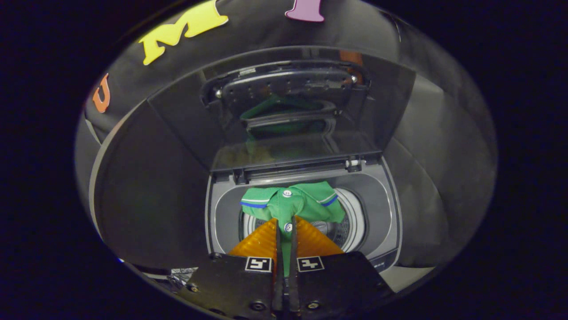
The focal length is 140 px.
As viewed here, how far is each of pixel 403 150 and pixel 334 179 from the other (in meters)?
0.478

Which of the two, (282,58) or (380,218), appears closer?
(282,58)

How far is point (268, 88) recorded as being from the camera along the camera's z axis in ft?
0.461

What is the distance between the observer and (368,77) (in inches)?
5.11

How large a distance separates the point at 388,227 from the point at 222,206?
1.049 feet

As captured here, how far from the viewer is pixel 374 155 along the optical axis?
0.264m

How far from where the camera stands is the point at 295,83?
0.452 feet

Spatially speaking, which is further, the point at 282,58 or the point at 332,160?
the point at 332,160

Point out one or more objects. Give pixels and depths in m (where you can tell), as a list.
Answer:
- washing machine lid (284, 111): 0.173 m
- green shirt (292, 204): 0.153 m
- booth wall (146, 186)
- drum (350, 226)

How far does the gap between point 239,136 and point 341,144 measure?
0.560 ft

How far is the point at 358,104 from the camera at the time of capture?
0.169 metres

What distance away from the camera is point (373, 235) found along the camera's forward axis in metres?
0.191

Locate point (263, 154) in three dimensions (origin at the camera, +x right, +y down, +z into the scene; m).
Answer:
(-0.043, -0.014, 0.247)

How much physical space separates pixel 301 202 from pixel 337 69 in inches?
7.24

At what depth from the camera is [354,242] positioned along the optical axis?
21.7cm

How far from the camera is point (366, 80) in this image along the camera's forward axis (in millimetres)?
134

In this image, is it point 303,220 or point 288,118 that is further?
point 288,118

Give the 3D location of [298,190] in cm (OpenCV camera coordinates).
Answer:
(1.3, 4.0, 17.0)
